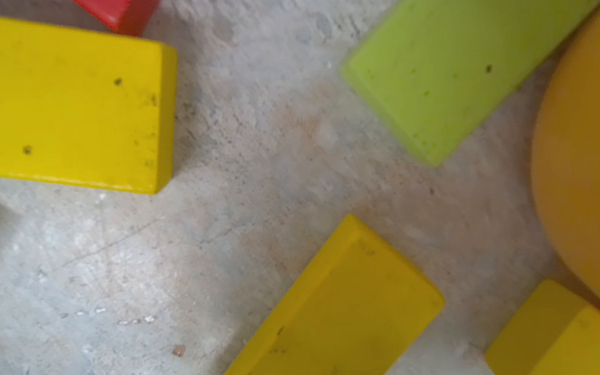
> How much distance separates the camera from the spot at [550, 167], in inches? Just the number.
3.4
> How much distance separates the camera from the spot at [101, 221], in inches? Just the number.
3.9
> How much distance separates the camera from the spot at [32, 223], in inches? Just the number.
3.9
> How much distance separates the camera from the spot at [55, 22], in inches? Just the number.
3.5
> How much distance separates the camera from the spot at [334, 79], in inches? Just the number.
3.8
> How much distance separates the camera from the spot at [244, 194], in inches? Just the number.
4.0
